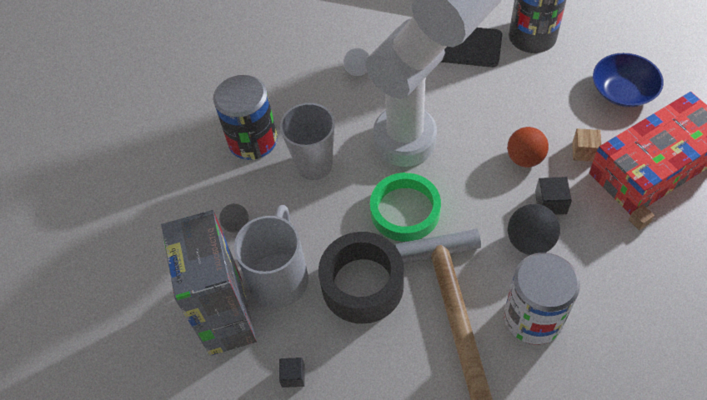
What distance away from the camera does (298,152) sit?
100.1cm

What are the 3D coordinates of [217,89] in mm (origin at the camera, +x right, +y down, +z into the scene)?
(-187, -151, 1027)

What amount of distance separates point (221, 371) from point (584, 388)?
44.1 centimetres

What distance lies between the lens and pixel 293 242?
0.956 metres

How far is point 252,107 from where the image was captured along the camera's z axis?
3.305 feet

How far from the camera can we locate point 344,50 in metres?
1.200

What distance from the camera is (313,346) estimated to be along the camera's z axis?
3.084ft

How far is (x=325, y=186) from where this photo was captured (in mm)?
1065

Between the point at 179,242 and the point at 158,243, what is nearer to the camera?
the point at 179,242

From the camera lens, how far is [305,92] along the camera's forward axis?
1.159 metres

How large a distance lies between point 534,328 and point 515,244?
0.409 feet

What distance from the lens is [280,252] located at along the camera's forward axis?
1.005m

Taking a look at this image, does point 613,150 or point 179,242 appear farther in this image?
point 613,150

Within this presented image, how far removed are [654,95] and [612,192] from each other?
176 millimetres

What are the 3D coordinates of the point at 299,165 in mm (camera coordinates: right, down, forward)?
(-75, -48, 1041)

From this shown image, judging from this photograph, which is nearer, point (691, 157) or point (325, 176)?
point (691, 157)

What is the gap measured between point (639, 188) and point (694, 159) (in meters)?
0.086
